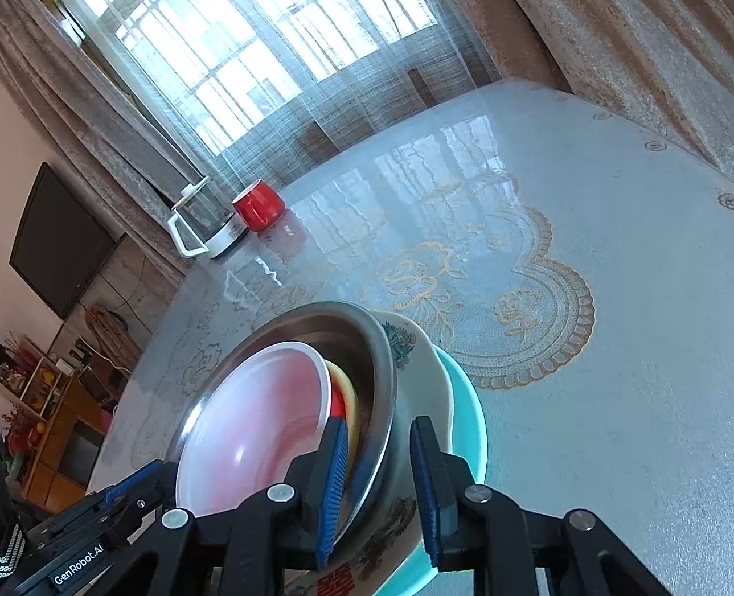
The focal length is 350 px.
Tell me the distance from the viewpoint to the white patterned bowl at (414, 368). 16.2 centimetres
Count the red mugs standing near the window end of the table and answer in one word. One
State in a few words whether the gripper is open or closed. It is open
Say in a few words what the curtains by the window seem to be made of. Woven fabric
